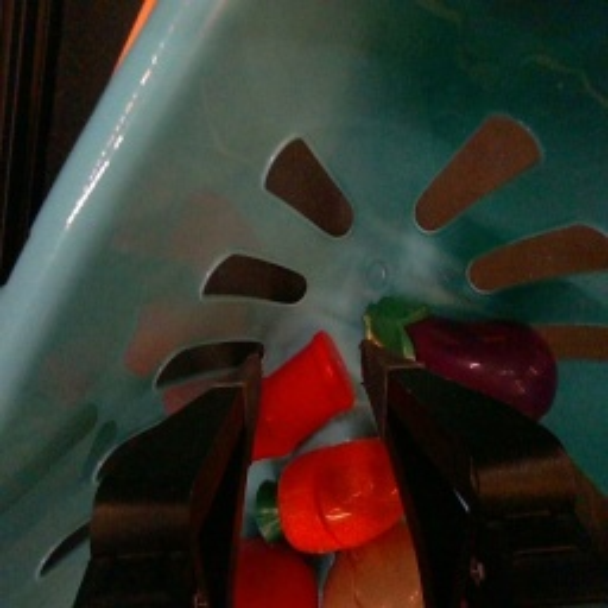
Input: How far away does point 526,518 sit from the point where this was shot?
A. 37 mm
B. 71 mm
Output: B
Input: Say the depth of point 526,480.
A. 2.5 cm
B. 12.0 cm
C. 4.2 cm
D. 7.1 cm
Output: D
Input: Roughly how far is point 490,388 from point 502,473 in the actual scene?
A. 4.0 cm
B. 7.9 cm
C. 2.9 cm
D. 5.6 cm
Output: B
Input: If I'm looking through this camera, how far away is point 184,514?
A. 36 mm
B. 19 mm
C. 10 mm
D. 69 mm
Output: D
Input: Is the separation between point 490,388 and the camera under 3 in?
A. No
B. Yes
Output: A
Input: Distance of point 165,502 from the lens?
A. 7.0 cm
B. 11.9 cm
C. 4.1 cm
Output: A
